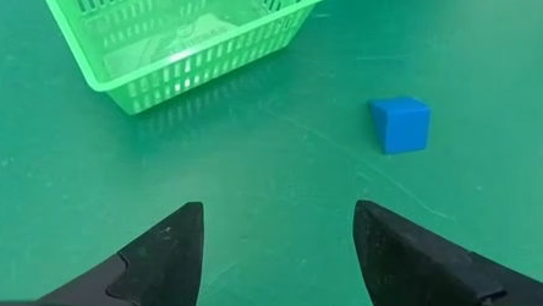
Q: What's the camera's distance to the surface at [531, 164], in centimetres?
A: 27.4 centimetres.
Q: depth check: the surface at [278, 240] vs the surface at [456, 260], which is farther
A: The surface at [278, 240].
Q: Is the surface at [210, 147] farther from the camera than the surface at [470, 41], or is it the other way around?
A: The surface at [470, 41].
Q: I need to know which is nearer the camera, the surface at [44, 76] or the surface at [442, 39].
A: The surface at [44, 76].
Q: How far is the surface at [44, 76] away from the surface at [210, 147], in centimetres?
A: 12.3 centimetres.
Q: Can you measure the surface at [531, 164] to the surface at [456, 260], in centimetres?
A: 24.5 centimetres.
